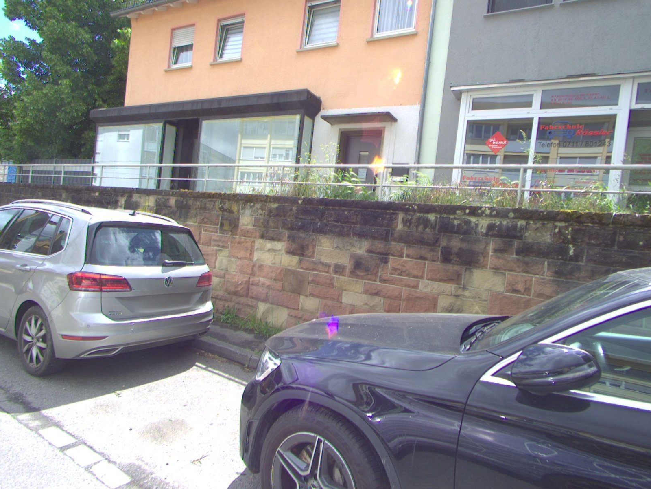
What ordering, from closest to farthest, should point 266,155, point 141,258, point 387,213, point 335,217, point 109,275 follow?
point 109,275, point 141,258, point 387,213, point 335,217, point 266,155

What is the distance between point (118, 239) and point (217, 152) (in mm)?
8387

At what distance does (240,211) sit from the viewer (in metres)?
5.91

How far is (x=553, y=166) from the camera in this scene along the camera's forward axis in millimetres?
3850

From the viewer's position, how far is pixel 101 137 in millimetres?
13734

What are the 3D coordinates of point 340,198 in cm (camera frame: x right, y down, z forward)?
(19, -54, 495)

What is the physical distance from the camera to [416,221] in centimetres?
444

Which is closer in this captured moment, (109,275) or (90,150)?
(109,275)

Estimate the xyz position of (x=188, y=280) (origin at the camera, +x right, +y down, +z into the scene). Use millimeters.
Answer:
(-1446, 373, 4296)

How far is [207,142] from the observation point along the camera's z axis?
1134 centimetres

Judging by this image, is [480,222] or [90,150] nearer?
[480,222]

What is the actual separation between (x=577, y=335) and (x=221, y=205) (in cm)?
492

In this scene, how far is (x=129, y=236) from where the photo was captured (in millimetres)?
3968

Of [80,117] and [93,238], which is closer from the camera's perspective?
[93,238]

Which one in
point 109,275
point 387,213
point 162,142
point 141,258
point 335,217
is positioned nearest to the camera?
point 109,275

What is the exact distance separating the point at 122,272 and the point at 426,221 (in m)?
3.07

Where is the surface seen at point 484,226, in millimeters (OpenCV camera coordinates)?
(1626, -176, 4045)

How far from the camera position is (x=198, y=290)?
4420mm

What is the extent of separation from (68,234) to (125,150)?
1113cm

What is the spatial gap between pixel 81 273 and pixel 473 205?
3.78m

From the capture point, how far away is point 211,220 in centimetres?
619

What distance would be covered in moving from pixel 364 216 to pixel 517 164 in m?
1.73

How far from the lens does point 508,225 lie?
3929 millimetres
